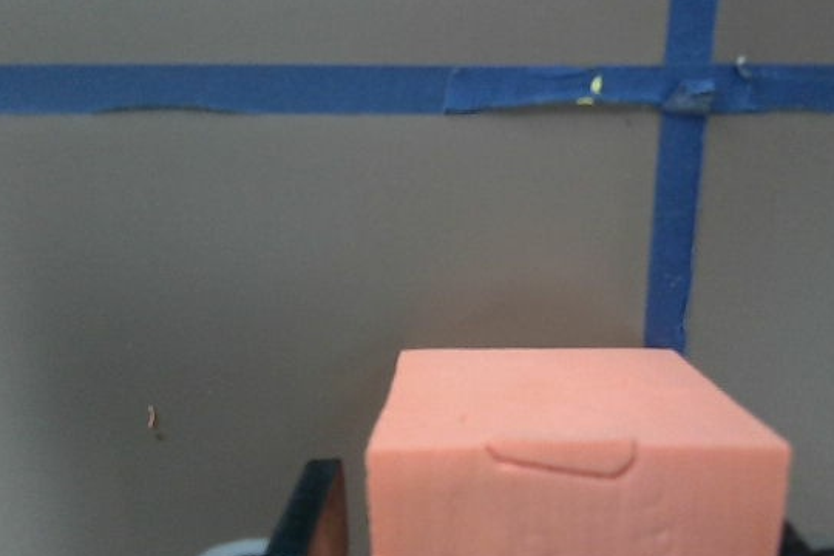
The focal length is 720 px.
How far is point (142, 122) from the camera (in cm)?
15.2
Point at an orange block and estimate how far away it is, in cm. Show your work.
Position in the image: (576, 505)
Edges: (371, 518), (782, 518)
Apparent size = 782 - 371 = 411 px
Real size ~ 6.0 cm
Depth = focal length * real size / apparent size = 720 * 6.0 / 411 = 10.5 cm
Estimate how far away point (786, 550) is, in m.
0.112
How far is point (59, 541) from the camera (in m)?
0.171
